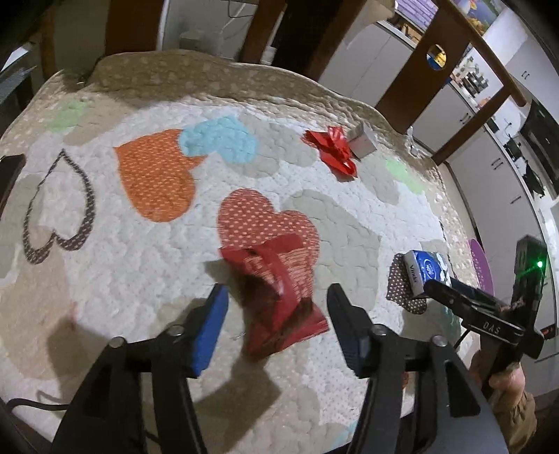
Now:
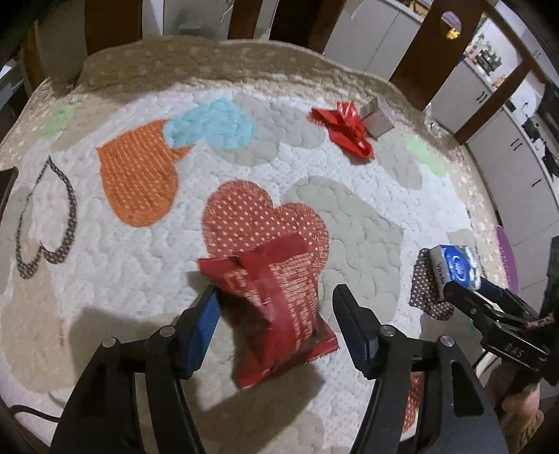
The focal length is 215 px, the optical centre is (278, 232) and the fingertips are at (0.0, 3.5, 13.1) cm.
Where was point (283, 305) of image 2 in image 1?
[288, 285]
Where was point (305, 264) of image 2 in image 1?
[303, 255]
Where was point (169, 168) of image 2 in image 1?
[185, 173]
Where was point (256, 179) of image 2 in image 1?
[260, 189]
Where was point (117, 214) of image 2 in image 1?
[137, 209]
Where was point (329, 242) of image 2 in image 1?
[319, 243]
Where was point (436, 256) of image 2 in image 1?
[409, 260]
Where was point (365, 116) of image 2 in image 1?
[352, 140]
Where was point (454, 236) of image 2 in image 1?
[426, 245]
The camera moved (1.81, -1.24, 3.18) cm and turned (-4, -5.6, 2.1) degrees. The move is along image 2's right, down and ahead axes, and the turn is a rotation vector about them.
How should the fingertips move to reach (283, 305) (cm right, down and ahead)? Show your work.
Same point in image 1: (288, 285)
Lens distortion: small
With the camera's turn undone = (288, 285) rotated by (4, 5.6, -2.1) degrees = (311, 269)
Shift in y = 269 − 305 = -36 px
Pixels from centre = 269 − 232 = 37 px
Depth = (focal length × move down − pixels from centre × move ahead) ÷ shift = (215 × (-1.24) − 37 × 3.18) ÷ (-36) = (-266.6 − 117.66) ÷ (-36) = -384.26 ÷ (-36) = 10.7 cm
Right of the camera ≈ 0.3 cm
Down from the camera ≈ 3.8 cm
Offset = (right, down, depth) − fingertips = (0.3, 3.8, 10.7) − (0.0, 3.5, 13.1) = (0.3, 0.3, -2.4) cm
Would the fingertips close on that exact spot? yes
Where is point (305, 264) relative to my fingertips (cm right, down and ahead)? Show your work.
Same point in image 1: (303, 255)
Lens distortion: small
With the camera's turn undone = (303, 255) rotated by (4, 5.6, -2.1) degrees = (325, 239)
Shift in y = 239 − 264 = -25 px
Pixels from centre = 239 − 232 = 7 px
Depth = (focal length × move down − pixels from centre × move ahead) ÷ shift = (215 × (-1.24) − 7 × 3.18) ÷ (-25) = (-266.6 − 22.26) ÷ (-25) = -288.86 ÷ (-25) = 11.6 cm
Right of the camera = (x − centre x) × depth ÷ focal length = (305 − 278) × 11.6 ÷ 215 = 1.5 cm
Down from the camera = (y − centre y) × depth ÷ focal length = (264 − 232) × 11.6 ÷ 215 = 1.7 cm
Offset = (right, down, depth) − fingertips = (1.5, 1.7, 11.6) − (0.0, 3.5, 13.1) = (1.5, -1.8, -1.5) cm
Would the fingertips close on that exact spot? no
